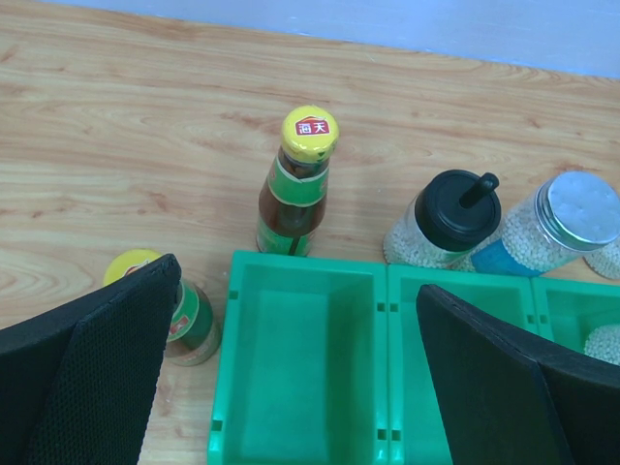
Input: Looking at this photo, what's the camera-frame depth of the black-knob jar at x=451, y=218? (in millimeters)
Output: 319 millimeters
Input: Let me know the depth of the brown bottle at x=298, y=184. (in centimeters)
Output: 26.4 centimeters
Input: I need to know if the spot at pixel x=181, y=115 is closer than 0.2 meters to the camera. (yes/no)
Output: no
